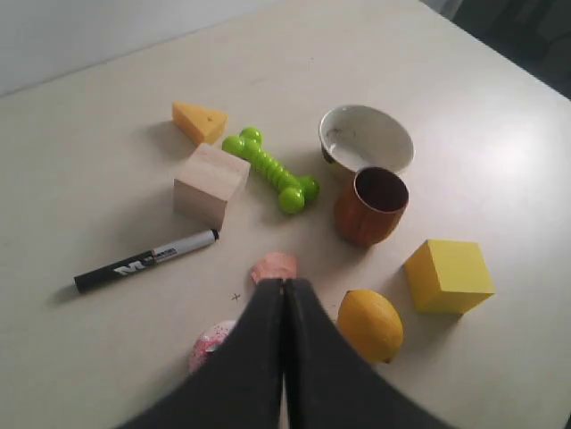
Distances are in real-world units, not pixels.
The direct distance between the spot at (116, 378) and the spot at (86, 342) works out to 43 millimeters.
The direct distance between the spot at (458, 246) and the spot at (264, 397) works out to 452 millimeters.
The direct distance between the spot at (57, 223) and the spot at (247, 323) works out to 435 millimeters.
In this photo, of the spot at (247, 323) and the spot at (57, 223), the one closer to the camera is the spot at (247, 323).
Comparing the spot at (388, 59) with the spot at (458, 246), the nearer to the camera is the spot at (458, 246).
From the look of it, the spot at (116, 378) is 388 millimeters from the camera.
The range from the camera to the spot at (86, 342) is 400 millimeters.
